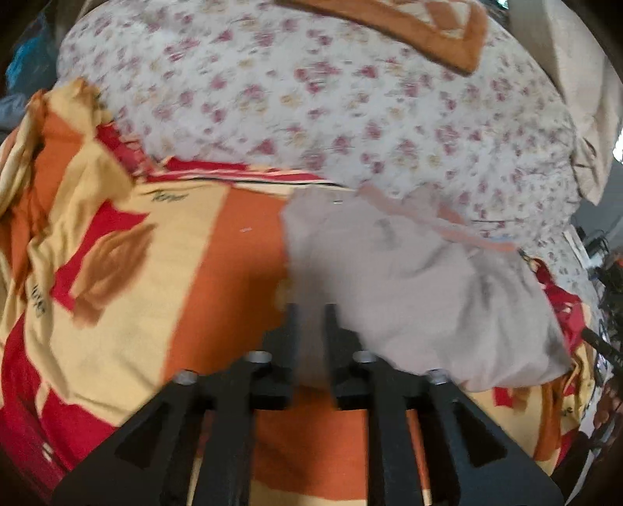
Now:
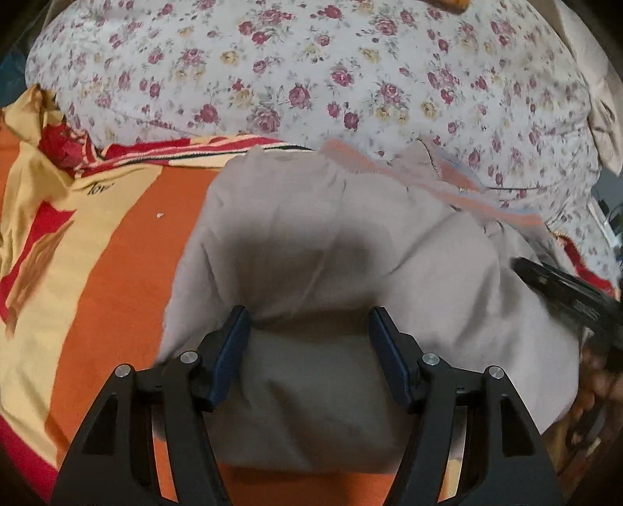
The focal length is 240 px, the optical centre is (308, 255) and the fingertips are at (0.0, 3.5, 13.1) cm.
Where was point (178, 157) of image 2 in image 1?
[242, 181]
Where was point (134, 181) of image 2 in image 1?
[208, 196]
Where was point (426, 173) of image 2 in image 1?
[427, 211]
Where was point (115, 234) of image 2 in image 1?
[209, 240]
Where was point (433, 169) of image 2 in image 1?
[432, 208]
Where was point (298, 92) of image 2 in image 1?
[341, 141]
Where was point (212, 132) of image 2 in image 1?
[269, 163]
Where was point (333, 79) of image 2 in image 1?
[367, 133]
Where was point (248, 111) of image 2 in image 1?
[301, 151]
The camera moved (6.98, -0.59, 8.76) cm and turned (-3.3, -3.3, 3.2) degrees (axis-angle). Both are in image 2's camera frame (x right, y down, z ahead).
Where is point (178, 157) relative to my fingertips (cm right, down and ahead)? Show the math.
Same point in image 1: (242, 181)
Lens distortion: too large to triangulate
Depth by eye ≈ 23.1 cm
Right of the camera ≈ -14.9 cm
Down from the camera ≈ -11.2 cm
From the fingertips = (right, down, depth) - fingertips = (-14.9, -11.2, 23.1) - (0.0, 3.5, 13.1) = (-14.9, -14.7, 10.0) cm
Between the fingers? no
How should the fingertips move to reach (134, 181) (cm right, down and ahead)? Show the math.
Same point in image 1: (208, 196)
Lens distortion: too large to triangulate
Depth by eye ≈ 20.1 cm
Right of the camera ≈ -18.9 cm
Down from the camera ≈ -8.0 cm
From the fingertips = (right, down, depth) - fingertips = (-18.9, -8.0, 20.1) - (0.0, 3.5, 13.1) = (-18.9, -11.5, 7.0) cm
Between the fingers? no
